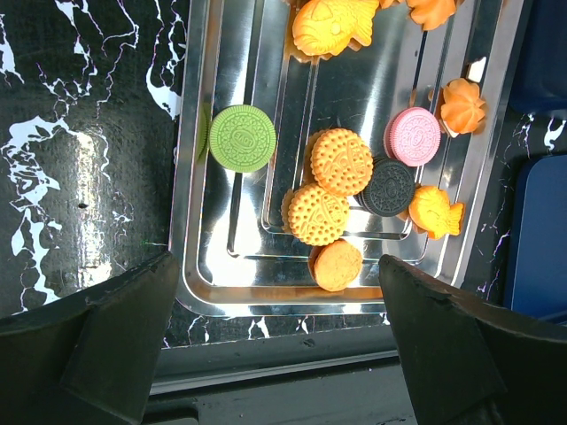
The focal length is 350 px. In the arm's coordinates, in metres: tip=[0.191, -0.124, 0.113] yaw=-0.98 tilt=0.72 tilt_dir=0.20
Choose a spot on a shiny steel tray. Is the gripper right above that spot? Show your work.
Shiny steel tray: at (244, 267)
Spot straight below the gripper: (235, 213)
Gap right in the picture: about 0.007 m
Gap up in the picture: about -0.042 m
Picture right, in the arm's axes = (cos(yaw), sin(yaw)) = (cos(-0.98), sin(-0.98)) = (0.557, -0.830)
Picture up, in the arm's axes = (-sin(yaw), cos(yaw)) = (0.830, 0.557)
Move = gap right * picture right + gap up * picture up = 0.007 * (0.557, -0.830) + (-0.042) * (0.830, 0.557) = (-0.031, -0.029) m
Goal = tip + move = (0.191, -0.124) + (-0.031, -0.029) = (0.160, -0.153) m
Length of the move = sqrt((-0.031)^2 + (-0.029)^2) = 0.042 m
Lined up (within 0.02 m)? 0.042 >= 0.02, so no
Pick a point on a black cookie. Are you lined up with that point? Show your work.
Black cookie: at (386, 197)
Spot straight below the gripper: (235, 213)
Gap right in the picture: about 0.114 m
Gap up in the picture: about 0.010 m
Picture right, in the arm's axes = (cos(yaw), sin(yaw)) = (cos(-0.98), sin(-0.98)) = (0.557, -0.830)
Picture up, in the arm's axes = (-sin(yaw), cos(yaw)) = (0.830, 0.557)
Move = gap right * picture right + gap up * picture up = 0.114 * (0.557, -0.830) + 0.010 * (0.830, 0.557) = (0.072, -0.089) m
Goal = tip + move = (0.191, -0.124) + (0.072, -0.089) = (0.263, -0.213) m
Length of the move = sqrt(0.072^2 + (-0.089)^2) = 0.114 m
Lined up (within 0.02 m)? 0.114 >= 0.02, so no
